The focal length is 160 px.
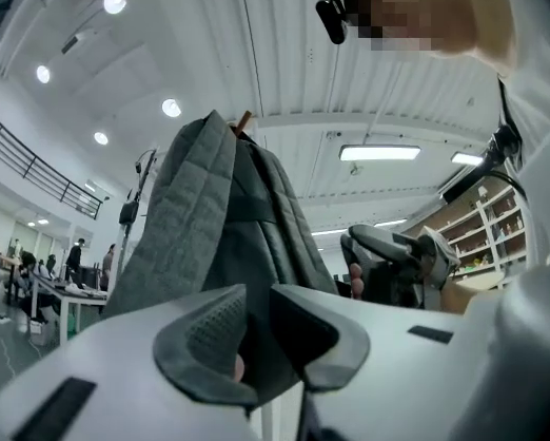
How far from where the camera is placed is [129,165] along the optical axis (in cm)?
159.5

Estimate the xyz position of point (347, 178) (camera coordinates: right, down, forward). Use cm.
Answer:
(112.4, -63.2, 233.1)

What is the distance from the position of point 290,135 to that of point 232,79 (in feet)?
2.592

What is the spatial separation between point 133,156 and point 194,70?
1413 millimetres

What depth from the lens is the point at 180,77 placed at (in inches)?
34.56

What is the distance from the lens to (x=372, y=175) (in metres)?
2.293

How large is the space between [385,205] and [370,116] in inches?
88.85

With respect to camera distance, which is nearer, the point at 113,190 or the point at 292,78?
the point at 292,78

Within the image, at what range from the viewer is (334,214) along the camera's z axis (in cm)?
317.9

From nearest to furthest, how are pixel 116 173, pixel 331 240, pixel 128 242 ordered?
pixel 128 242
pixel 116 173
pixel 331 240

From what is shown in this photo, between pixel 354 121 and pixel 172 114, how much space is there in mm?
1782

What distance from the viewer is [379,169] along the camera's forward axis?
2171 millimetres

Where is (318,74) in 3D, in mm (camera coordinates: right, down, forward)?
(402, -1225, 1037)

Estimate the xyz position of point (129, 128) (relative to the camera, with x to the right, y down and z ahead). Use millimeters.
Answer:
(-1561, -995, 1146)

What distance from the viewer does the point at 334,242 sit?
3.547 metres

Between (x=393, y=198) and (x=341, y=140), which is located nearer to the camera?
(x=341, y=140)

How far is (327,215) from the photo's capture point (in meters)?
3.172

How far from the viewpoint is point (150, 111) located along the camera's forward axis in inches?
41.92

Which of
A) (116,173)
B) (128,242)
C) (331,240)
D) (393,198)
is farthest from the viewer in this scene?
(331,240)

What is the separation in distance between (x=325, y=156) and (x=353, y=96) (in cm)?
77.6

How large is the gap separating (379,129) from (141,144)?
2675 mm

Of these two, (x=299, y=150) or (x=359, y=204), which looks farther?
(x=359, y=204)

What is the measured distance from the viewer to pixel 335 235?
11.769ft
